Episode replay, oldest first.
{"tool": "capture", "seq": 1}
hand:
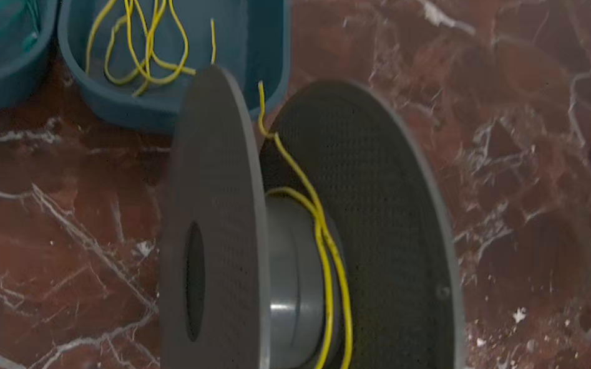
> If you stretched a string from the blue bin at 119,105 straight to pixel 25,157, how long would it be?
89 millimeters.
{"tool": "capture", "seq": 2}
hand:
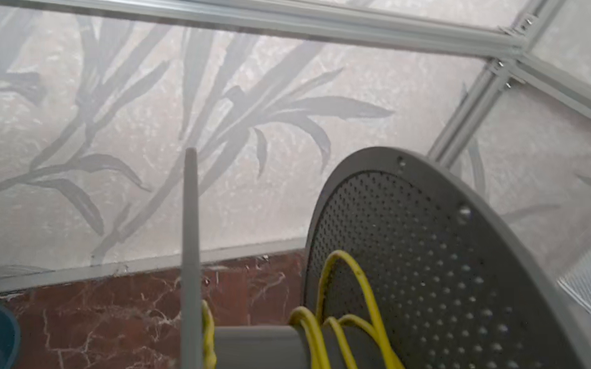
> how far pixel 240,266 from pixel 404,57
389 millimeters.
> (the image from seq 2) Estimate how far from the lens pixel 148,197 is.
572 millimeters.
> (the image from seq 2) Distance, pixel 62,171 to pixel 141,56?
171 millimeters.
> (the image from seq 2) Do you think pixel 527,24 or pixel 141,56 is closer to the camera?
Pixel 141,56.
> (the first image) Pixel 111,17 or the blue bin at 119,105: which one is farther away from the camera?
Pixel 111,17.
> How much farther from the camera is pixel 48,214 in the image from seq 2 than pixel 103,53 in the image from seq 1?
188 millimeters.
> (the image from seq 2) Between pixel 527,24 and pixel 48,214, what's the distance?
743 millimeters.
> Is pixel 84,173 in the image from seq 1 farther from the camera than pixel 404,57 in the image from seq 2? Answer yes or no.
No.
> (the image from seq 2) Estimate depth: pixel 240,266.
689 millimeters.
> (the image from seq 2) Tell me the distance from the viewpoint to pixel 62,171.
472 millimeters.
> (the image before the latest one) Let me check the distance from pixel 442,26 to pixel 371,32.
93 millimeters.
